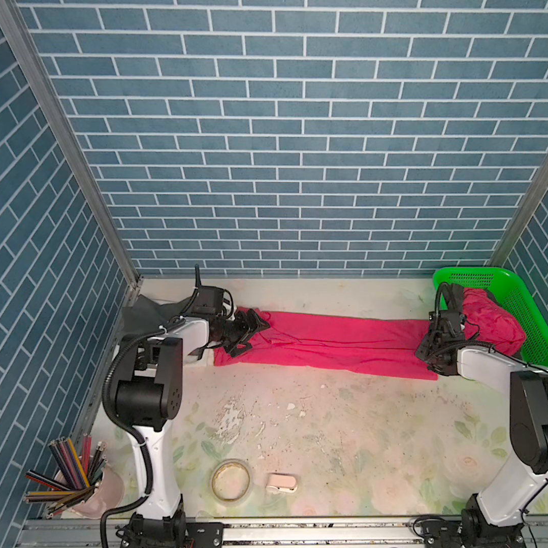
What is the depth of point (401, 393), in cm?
97.2
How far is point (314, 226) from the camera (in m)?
1.11
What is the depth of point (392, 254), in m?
1.21
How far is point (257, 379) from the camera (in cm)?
100.0
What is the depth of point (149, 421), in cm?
56.6
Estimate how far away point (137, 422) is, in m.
0.59
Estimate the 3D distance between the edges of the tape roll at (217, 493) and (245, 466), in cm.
8.1
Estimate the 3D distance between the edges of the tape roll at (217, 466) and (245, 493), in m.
0.09
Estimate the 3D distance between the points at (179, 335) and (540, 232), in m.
0.98
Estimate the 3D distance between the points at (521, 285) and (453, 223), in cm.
26.8
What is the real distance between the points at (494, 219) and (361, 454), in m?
0.79
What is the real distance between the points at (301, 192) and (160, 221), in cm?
42.5
